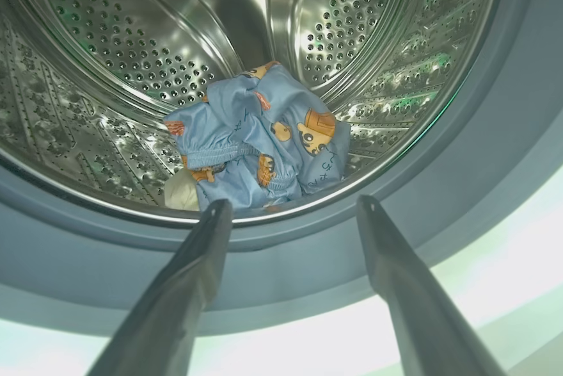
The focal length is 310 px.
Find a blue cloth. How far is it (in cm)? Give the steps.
Pixel: (261, 138)
Opposite edges: (188, 168), (329, 110)
Size in pixels = sqrt((329 - 188)^2 + (168 - 110)^2) = 152 px
Physical size: about 14.2 cm
Distance = focal length * physical size / size in pixels = 310 * 14.2 / 152 = 29.0 cm
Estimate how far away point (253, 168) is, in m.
0.291
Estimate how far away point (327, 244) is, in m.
0.216
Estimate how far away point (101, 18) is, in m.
0.369
